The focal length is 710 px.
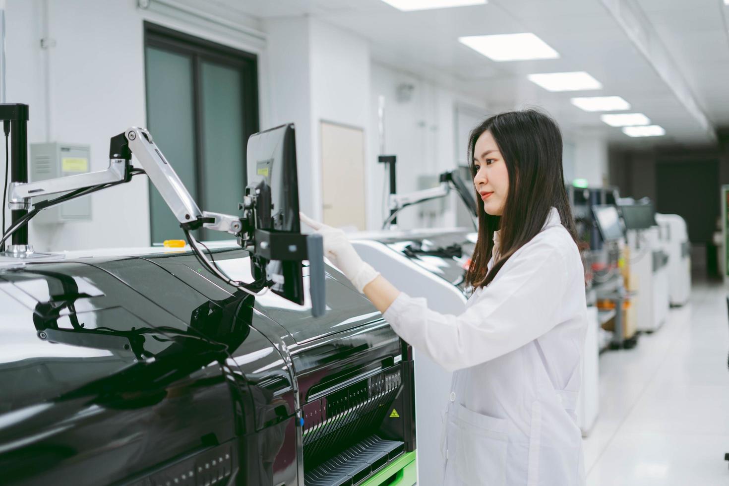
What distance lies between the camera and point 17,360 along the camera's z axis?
1.06 metres

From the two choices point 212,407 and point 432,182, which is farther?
point 432,182

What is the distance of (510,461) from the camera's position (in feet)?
4.64

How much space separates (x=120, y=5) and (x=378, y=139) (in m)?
3.21

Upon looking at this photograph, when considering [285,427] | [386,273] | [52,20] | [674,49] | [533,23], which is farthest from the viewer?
[674,49]

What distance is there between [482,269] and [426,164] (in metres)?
6.31

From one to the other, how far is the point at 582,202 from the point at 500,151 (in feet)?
15.2

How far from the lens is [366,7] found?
16.1ft

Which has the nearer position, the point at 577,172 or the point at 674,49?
the point at 674,49

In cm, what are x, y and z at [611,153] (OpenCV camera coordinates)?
(591, -213, 1694)

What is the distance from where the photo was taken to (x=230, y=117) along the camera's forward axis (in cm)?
520

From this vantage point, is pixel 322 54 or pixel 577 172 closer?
pixel 322 54

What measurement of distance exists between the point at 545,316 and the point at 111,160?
3.02 feet

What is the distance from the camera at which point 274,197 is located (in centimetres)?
128

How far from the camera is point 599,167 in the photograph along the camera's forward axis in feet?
43.8

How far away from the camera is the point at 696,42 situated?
648cm

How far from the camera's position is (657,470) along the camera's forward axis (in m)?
3.52

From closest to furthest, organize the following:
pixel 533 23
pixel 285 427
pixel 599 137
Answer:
pixel 285 427
pixel 533 23
pixel 599 137

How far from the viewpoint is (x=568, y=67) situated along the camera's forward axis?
6.98 m

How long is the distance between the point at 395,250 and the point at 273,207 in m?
1.35

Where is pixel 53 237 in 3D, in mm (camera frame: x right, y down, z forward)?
(-1547, -26, 3531)

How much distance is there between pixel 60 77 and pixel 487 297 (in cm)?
296

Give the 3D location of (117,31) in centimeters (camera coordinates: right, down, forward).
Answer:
(-137, -117, 393)
